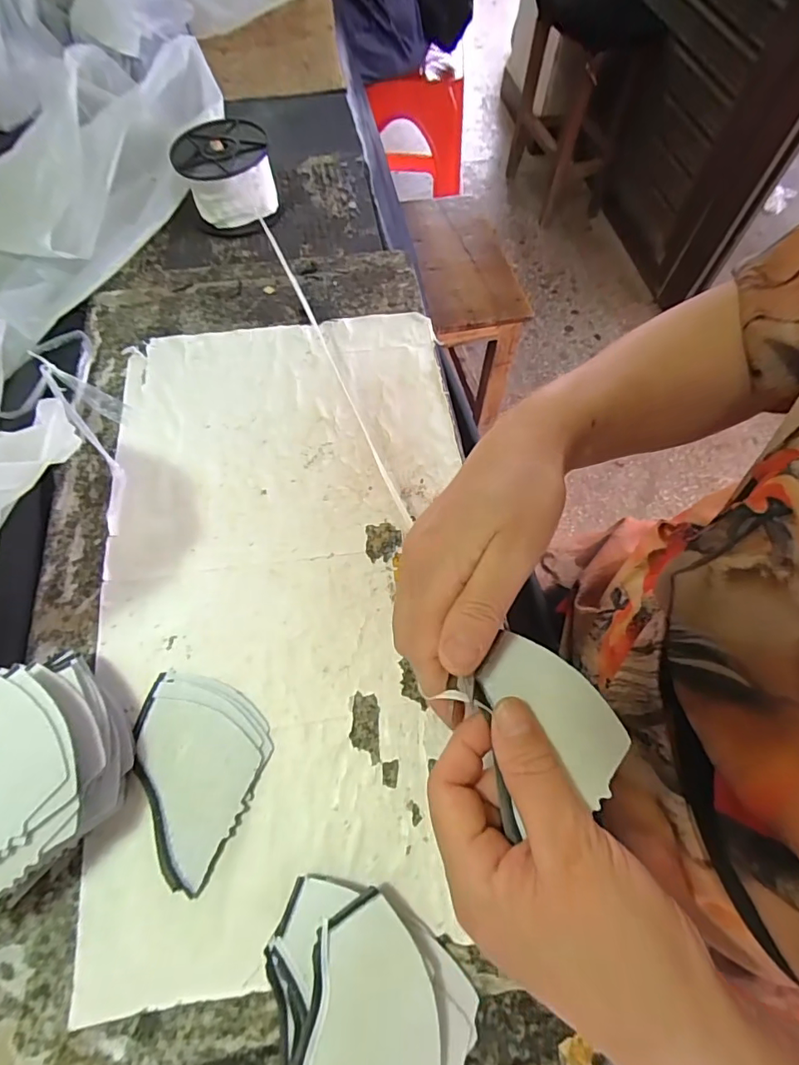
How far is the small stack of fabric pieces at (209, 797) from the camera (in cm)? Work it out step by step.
Edges: (248, 698), (167, 883)
True span ≈ 11.1 cm
Span in pixels = sqrt((248 - 167)^2 + (883 - 698)^2) = 202 px
Focal length ≈ 500 px
Depth = focal length * true span / span in pixels = 500 * 11.1 / 202 = 27.5 cm
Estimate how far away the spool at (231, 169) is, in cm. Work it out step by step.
Edges: (201, 124), (253, 228)
True span ≈ 11.7 cm
Span in pixels = sqrt((253 - 201)^2 + (228 - 124)^2) = 116 px
Depth = focal length * true span / span in pixels = 500 * 11.7 / 116 = 50.4 cm
